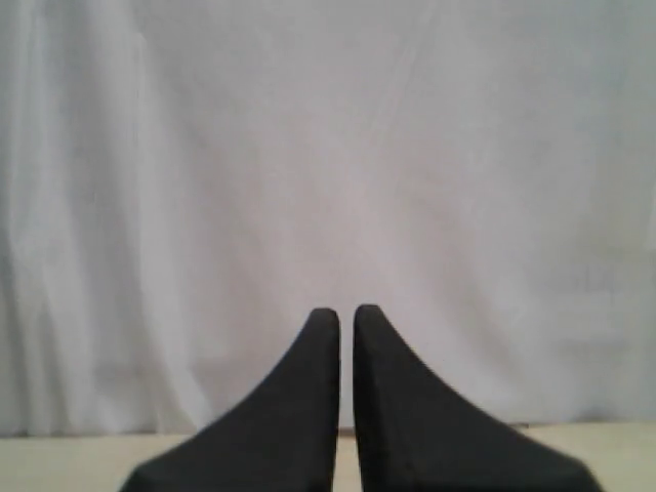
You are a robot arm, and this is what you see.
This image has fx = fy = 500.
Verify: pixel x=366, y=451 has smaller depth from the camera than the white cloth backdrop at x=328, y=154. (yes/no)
Yes.

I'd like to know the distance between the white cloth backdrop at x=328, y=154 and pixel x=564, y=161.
10.6 inches.

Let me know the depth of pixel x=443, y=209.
24.0 inches.

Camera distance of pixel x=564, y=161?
22.9 inches.

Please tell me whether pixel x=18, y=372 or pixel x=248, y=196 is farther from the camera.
Pixel x=18, y=372.

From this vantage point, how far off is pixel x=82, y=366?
30.2 inches.

